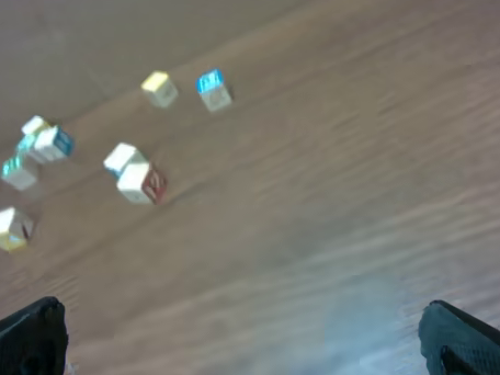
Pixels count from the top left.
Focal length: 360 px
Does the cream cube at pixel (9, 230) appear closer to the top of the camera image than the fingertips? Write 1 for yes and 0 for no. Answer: 1.
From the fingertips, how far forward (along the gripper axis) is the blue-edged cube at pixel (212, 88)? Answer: Approximately 33.8 cm.
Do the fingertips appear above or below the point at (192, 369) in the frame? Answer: Above.
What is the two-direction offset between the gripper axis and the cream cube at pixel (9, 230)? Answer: Left: 26.2 cm / down: 12.6 cm.
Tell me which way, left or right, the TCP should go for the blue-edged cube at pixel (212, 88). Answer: Left.
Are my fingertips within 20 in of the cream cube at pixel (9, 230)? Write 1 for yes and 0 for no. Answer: 1
